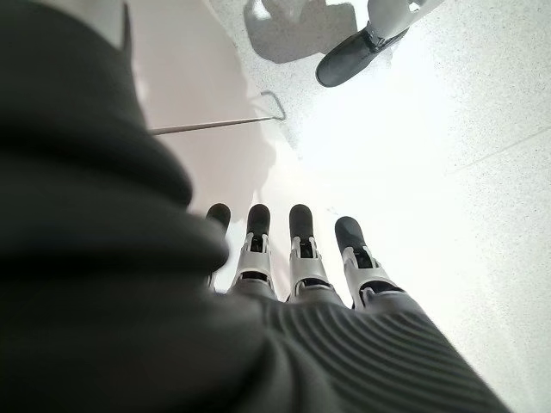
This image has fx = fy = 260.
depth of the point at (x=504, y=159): 52.8cm
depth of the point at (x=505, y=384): 69.2cm
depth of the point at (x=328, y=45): 52.3cm
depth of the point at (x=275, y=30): 53.0cm
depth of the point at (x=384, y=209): 61.6cm
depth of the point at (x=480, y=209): 57.3cm
